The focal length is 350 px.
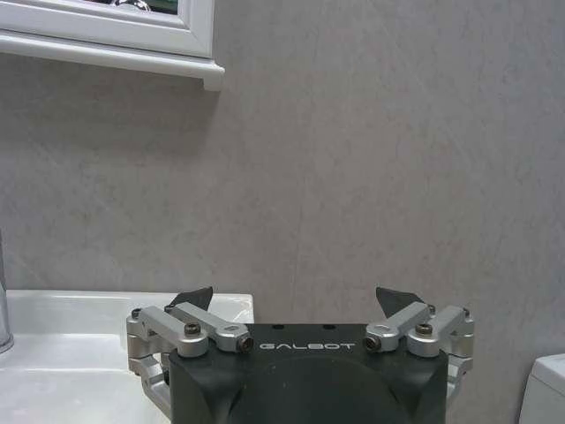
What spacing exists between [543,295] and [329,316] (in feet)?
1.628

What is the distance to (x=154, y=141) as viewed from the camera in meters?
0.584

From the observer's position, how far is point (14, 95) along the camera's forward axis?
0.535 meters

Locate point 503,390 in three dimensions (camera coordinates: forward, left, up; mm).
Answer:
(794, -528, -411)

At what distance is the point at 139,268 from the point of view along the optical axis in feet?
2.023

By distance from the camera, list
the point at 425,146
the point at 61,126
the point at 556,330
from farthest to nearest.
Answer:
the point at 556,330 → the point at 425,146 → the point at 61,126

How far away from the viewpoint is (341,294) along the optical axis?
700 mm

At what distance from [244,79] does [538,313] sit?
0.816m

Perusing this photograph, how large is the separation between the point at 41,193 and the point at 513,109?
88.5cm

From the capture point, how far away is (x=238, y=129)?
0.606 meters

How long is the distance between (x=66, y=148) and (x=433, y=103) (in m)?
0.658

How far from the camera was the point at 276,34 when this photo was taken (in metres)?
0.588

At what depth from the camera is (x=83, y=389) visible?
0.477 meters

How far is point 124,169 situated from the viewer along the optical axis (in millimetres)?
582

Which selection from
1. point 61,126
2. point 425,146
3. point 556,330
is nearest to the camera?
point 61,126

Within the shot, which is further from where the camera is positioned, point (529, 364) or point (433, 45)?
point (529, 364)

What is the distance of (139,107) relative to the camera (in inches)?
22.46

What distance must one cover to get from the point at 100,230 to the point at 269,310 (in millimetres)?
343

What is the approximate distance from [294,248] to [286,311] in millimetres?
129

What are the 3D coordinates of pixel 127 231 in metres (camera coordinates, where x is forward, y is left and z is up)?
(0.601, 0.261, -0.030)

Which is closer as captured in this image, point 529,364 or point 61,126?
point 61,126

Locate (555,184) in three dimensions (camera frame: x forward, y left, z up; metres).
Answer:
(0.723, -0.592, 0.065)

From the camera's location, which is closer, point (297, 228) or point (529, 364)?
point (297, 228)
